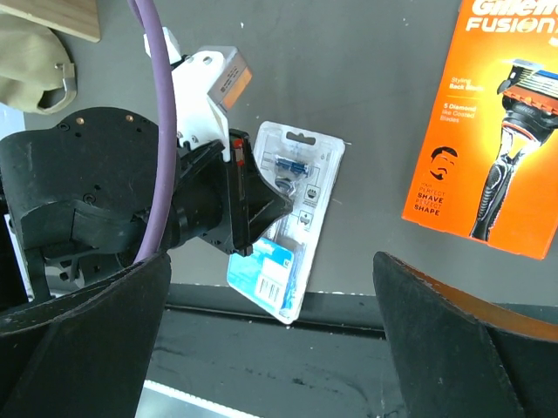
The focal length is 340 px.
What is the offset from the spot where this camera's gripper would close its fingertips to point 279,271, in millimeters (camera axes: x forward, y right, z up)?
(203, 4, -41)

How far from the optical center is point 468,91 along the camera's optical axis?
24.4 centimetres

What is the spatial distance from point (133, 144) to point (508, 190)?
241 mm

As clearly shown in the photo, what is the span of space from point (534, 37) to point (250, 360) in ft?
1.308

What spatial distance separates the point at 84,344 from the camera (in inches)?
3.26

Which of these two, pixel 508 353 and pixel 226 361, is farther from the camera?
pixel 226 361

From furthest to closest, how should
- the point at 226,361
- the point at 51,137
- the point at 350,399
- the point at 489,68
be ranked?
the point at 226,361 → the point at 350,399 → the point at 489,68 → the point at 51,137

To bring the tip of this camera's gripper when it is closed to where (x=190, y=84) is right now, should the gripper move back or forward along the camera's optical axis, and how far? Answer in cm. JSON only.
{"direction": "forward", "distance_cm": 6.8}

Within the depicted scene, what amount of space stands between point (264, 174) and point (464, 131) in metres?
0.199

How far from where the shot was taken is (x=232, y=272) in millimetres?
389

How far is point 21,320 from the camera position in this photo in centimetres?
7.6

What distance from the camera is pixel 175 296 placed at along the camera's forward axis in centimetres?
49.0

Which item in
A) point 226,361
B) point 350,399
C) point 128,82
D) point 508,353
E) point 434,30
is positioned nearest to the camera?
point 508,353

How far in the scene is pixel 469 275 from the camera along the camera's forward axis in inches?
10.83

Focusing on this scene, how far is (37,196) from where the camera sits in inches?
5.39

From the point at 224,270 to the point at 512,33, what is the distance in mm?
353

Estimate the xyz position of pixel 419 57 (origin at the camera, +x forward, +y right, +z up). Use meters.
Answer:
(0.283, 0.118, 0.129)

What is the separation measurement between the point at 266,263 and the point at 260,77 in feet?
0.663

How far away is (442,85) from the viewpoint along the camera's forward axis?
0.254m

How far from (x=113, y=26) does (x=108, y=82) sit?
81mm

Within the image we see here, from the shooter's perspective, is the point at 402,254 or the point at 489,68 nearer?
the point at 489,68

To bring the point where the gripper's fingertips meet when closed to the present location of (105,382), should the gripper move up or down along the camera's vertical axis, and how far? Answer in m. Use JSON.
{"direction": "down", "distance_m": 0.027}

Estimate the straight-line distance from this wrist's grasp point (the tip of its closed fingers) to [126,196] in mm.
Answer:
71

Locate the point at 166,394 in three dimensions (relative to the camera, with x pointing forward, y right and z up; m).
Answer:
(0.499, -0.166, -0.270)

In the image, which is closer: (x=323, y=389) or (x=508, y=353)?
(x=508, y=353)

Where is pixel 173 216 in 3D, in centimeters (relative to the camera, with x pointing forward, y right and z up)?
(22.4, -6.9, -0.3)

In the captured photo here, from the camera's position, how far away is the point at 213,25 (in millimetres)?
403
